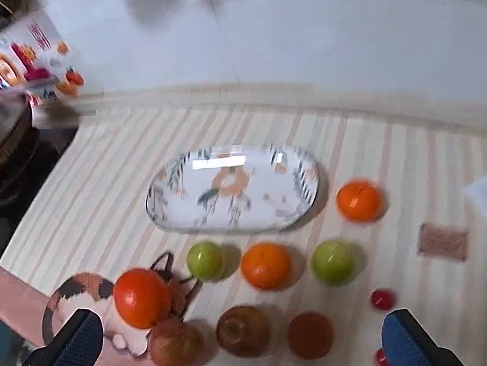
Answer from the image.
In the camera image, is it false that the big orange near column 141, row 298 isn't on the small card near column 444, row 241's left?

Yes

Cutting a strip off one side of this photo to lose the small card near column 444, row 241 but keep the big orange near column 141, row 298, which side should I cut, right or left?

Right

